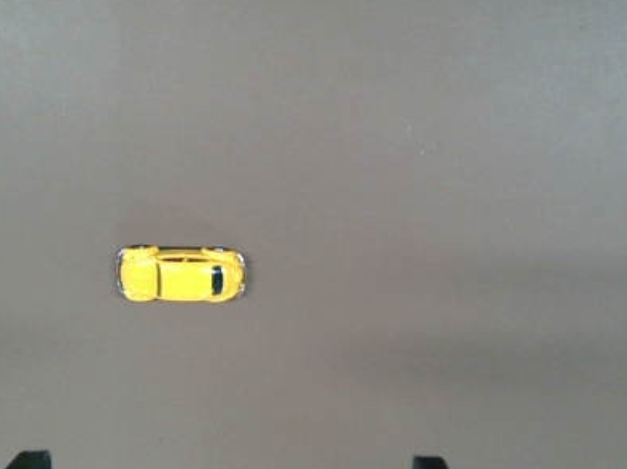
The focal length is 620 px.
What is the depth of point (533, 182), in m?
0.53
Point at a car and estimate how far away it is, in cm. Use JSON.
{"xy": [180, 275], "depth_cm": 51.0}
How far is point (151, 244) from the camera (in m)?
0.54
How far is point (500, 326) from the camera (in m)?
0.55
